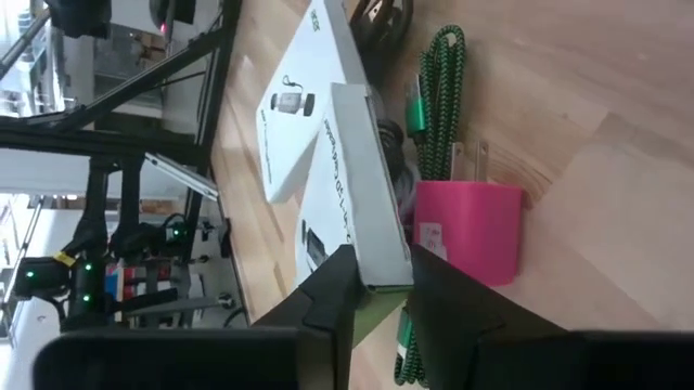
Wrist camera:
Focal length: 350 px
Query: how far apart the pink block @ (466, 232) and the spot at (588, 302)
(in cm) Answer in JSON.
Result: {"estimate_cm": 4.6}
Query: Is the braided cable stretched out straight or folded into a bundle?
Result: Folded into a bundle
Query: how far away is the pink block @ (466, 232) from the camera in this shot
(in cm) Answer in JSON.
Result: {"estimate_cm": 12.6}
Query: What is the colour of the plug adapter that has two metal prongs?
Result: Bright pink
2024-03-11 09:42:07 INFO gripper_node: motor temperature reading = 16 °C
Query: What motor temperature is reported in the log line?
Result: 16 °C
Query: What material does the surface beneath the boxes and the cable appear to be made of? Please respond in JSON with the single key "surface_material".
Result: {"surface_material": "wood"}
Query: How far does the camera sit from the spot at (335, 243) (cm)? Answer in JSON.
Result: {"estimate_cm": 12.5}
